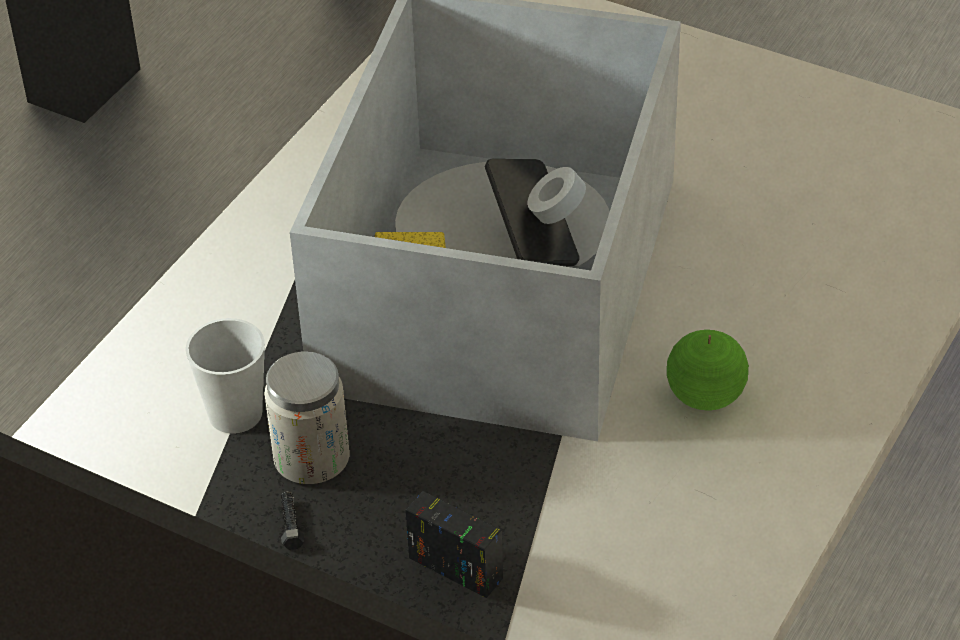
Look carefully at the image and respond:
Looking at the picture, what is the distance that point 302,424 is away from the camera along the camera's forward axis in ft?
6.928

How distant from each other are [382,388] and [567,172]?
11.48 inches

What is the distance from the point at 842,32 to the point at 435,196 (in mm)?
1794

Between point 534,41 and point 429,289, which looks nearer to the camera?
point 429,289

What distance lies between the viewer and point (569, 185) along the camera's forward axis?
2263 mm

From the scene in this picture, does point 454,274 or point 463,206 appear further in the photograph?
point 463,206

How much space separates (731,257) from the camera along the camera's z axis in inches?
94.26

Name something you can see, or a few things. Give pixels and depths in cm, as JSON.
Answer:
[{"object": "box", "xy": [454, 544], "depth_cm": 204.8}]

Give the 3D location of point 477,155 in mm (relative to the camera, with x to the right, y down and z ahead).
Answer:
(-3, -185, 2514)

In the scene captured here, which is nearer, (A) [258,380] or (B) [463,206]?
(A) [258,380]

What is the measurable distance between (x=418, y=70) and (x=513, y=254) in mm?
262

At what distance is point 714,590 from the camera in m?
2.075

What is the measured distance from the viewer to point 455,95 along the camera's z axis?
2.461m

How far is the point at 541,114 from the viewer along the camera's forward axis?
2.449 metres

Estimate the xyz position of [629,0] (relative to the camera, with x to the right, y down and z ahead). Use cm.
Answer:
(27.3, -58.4, 408.7)

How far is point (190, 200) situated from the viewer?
146.72 inches

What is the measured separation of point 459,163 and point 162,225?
127.8 centimetres

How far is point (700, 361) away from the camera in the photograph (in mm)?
2188
